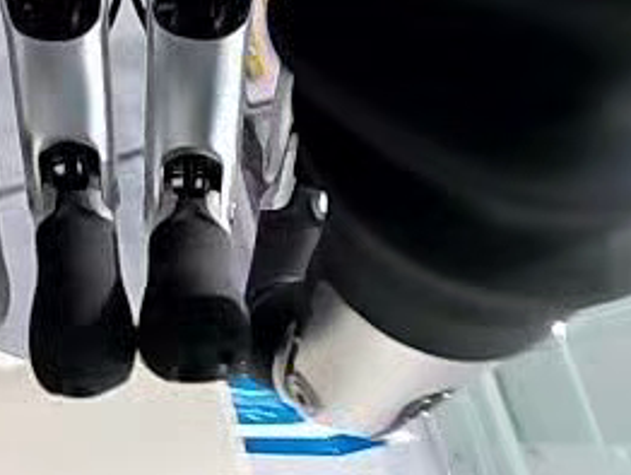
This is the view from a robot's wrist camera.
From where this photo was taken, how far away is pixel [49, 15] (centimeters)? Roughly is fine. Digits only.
12
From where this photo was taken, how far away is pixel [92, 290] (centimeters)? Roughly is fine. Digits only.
13
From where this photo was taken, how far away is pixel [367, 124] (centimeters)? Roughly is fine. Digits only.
7
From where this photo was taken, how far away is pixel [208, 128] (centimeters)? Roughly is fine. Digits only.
14
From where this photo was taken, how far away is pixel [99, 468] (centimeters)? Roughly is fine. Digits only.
32
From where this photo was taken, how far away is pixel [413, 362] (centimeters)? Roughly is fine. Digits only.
10
